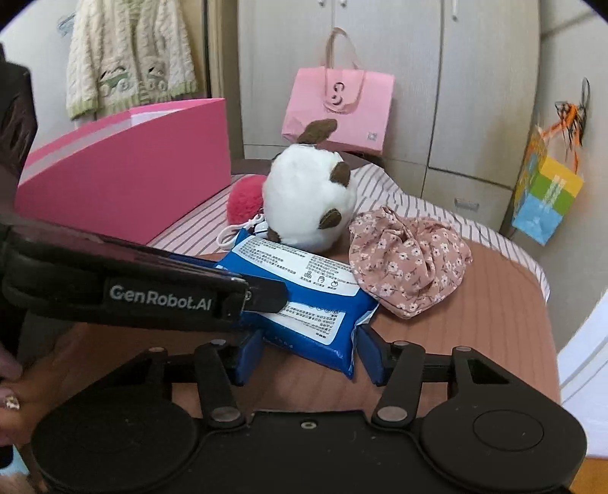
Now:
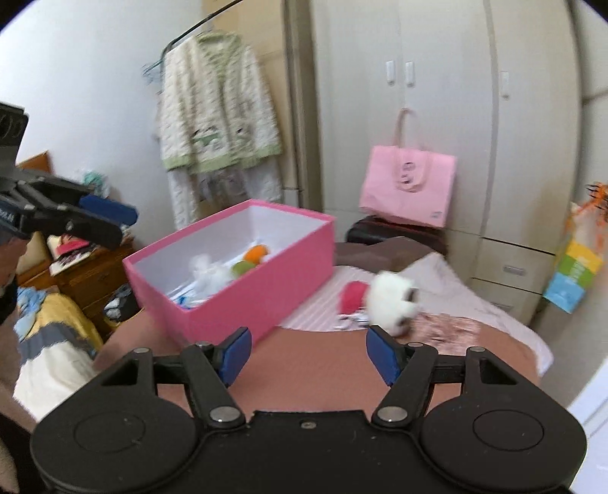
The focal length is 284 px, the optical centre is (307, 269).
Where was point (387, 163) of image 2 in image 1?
[314, 84]
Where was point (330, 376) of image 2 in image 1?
hidden
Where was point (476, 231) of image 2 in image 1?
[422, 161]
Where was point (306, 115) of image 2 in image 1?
[226, 49]
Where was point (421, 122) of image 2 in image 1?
[355, 42]
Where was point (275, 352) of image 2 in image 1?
hidden
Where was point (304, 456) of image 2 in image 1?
on the gripper
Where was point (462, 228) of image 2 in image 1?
[405, 157]
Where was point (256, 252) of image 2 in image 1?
hidden
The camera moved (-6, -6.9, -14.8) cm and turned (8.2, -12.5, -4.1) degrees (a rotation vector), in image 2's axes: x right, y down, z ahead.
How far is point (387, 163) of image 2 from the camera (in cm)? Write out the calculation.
In image 1: (314, 84)
Lens distortion: too large to triangulate
Estimated depth ≈ 93.3 cm
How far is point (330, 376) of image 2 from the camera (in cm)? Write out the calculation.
In image 1: hidden, so can't triangulate
Estimated depth ≈ 31.8 cm
